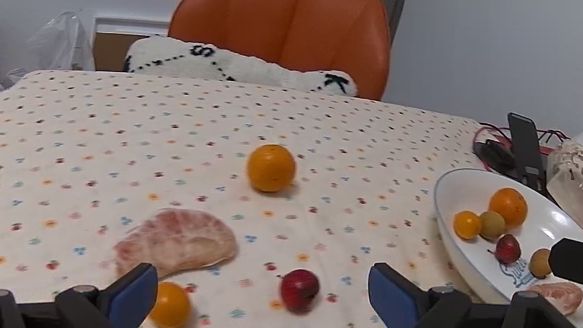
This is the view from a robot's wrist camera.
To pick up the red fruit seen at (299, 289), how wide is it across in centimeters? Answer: 2
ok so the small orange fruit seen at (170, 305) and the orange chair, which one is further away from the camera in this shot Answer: orange chair
